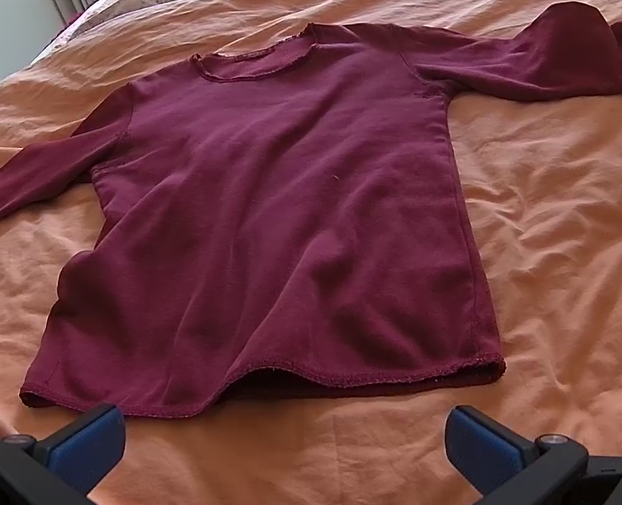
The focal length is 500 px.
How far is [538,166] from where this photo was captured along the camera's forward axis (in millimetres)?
430

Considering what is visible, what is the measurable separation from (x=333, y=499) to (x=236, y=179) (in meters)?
0.301

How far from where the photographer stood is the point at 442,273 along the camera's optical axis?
372mm

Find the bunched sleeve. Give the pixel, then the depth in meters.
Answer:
(585,54), 0.477 meters

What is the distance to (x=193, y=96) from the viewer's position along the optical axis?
1.987 ft

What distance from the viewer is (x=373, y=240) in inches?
16.06

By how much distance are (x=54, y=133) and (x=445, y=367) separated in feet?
2.029

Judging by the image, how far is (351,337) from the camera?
354mm

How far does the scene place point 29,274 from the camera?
1.514 feet

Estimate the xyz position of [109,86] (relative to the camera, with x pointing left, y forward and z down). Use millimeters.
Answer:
(294, 674, -251)

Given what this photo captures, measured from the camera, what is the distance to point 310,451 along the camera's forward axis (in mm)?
303

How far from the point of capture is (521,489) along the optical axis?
0.070 metres

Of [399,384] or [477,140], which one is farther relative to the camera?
[477,140]

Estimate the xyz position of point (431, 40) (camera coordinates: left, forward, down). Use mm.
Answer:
(-153, 587, -270)

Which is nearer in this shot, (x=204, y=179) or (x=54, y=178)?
(x=204, y=179)

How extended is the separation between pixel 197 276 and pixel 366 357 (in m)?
0.161

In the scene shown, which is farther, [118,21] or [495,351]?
[118,21]
